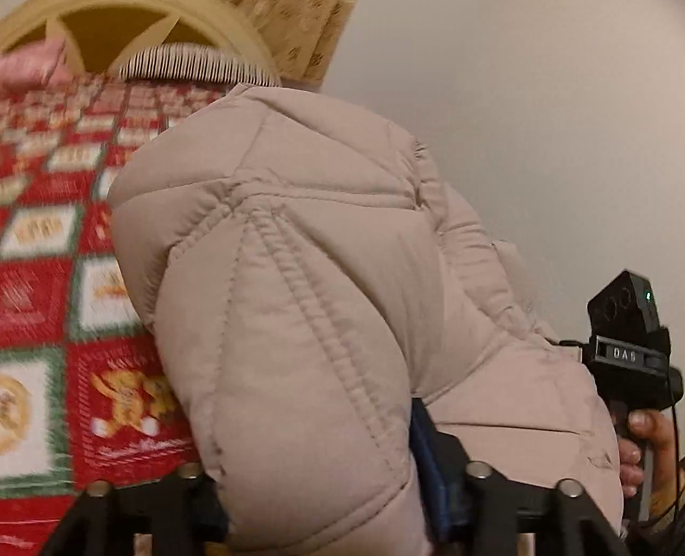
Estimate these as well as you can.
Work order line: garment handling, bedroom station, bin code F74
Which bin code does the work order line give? Bin code F74
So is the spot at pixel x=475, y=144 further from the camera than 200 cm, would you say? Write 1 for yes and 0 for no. 0
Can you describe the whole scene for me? A puffy, pale beige quilted garment fills the middle of the view, with black gripper parts at the bottom edge. To the left is a bed with a red, white and green checked cover and pillows by a curved headboard. On the right, a hand holds a black device marked DAS in front of a plain pale wall.
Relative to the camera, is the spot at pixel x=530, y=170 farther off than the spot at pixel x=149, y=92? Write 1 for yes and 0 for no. 1
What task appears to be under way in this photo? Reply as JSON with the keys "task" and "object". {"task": "handling a garment beside a bed with grippers", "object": "beige quilted puffer jacket"}
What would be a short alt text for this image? Puffy quilted garment held up by grippers near a bed
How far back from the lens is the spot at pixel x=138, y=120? Around 52.2 cm.
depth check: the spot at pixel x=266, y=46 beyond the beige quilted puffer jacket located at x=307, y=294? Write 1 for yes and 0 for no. 1
